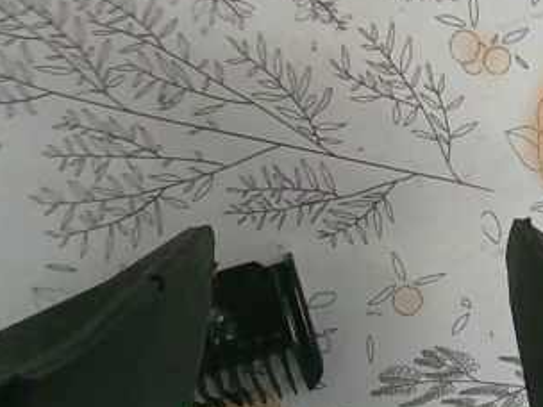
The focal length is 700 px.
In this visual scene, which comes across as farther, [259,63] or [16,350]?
[259,63]

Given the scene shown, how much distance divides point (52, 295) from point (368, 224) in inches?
3.57

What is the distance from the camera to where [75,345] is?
89 millimetres

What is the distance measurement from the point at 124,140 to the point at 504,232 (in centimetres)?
11.3

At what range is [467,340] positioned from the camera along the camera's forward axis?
0.214 metres

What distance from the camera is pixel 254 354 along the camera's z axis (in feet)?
0.669

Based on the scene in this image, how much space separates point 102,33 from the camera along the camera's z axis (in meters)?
0.190

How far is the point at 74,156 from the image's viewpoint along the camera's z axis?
0.648ft

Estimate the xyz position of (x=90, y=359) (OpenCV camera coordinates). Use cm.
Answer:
(-2.1, 1.9, 8.9)

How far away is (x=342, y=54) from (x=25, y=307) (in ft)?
0.369

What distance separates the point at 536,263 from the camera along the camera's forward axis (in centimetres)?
12.3

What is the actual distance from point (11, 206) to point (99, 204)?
0.075 feet

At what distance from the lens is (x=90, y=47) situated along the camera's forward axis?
191 mm

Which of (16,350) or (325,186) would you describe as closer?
(16,350)

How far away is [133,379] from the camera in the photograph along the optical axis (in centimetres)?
10.4

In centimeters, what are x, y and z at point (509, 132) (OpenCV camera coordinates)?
(7.0, -2.1, 19.9)

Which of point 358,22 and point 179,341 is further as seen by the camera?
point 358,22

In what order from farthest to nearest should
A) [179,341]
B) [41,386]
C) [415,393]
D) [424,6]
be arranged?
[415,393] → [424,6] → [179,341] → [41,386]

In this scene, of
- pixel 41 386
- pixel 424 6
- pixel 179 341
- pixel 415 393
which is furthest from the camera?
pixel 415 393

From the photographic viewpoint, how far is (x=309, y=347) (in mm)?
206

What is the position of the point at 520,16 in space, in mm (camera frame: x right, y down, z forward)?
(71, -53, 191)

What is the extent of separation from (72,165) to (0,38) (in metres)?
0.037

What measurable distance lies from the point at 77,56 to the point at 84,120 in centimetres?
1.7
